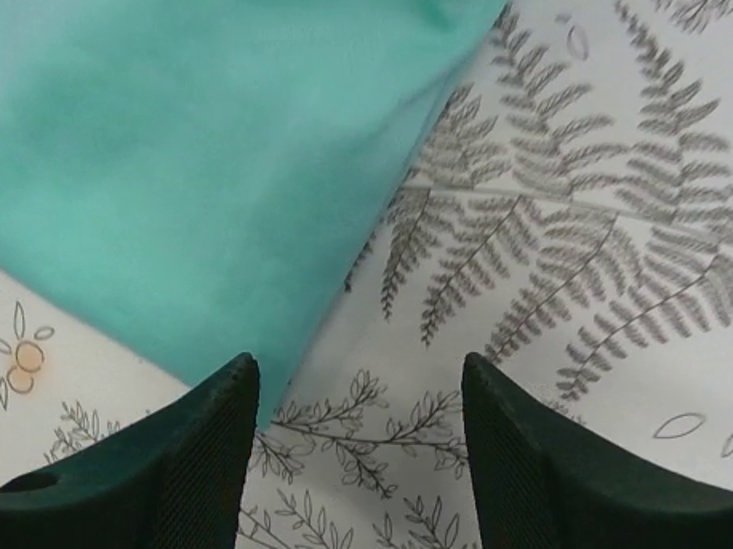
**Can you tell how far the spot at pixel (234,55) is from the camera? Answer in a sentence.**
It's about 15.3 centimetres away.

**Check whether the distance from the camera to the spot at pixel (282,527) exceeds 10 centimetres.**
Yep.

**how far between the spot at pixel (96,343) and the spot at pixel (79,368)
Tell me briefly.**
Somewhere around 1.0 centimetres.

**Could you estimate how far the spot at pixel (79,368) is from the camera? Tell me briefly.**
Roughly 18.5 centimetres.

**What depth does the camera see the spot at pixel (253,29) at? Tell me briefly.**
About 15.2 centimetres.

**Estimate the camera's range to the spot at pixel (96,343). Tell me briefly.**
Estimated at 18.3 centimetres.

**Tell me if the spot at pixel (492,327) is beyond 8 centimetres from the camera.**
Yep.

